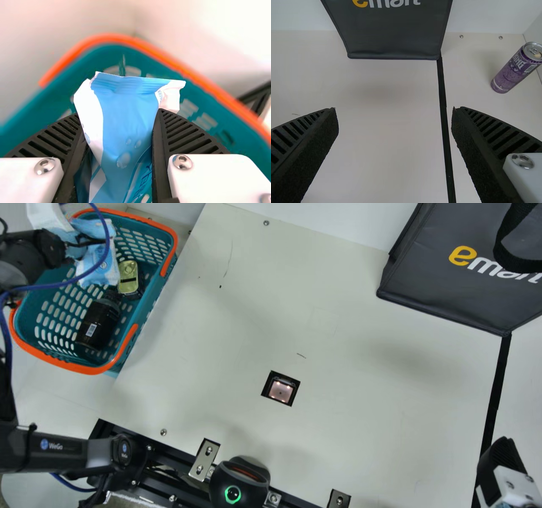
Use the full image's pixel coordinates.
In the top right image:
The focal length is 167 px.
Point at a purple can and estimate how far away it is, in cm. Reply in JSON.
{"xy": [516, 68], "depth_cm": 39.2}
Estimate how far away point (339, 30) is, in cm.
44.5
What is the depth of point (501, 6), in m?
0.51
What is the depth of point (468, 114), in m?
0.10
